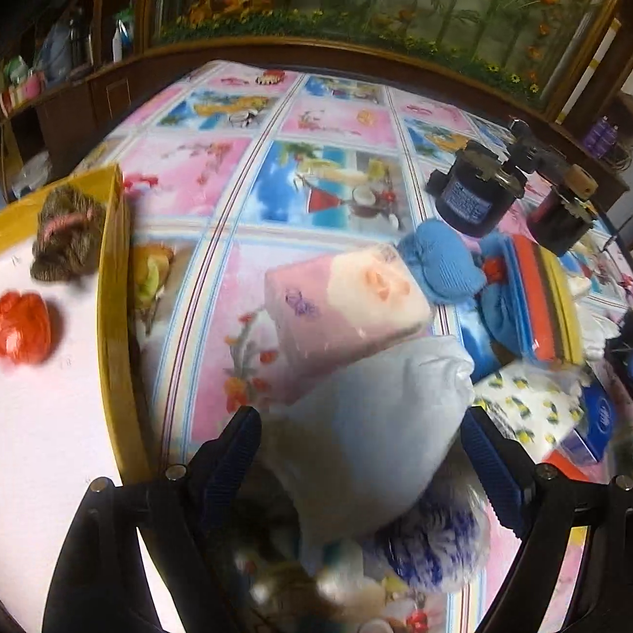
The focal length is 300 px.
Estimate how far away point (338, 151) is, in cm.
25.6
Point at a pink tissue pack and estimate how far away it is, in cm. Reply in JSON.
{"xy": [339, 308], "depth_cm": 14.2}
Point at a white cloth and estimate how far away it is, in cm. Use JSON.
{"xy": [356, 451], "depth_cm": 10.6}
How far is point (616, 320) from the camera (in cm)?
25.3
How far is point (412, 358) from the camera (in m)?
0.124
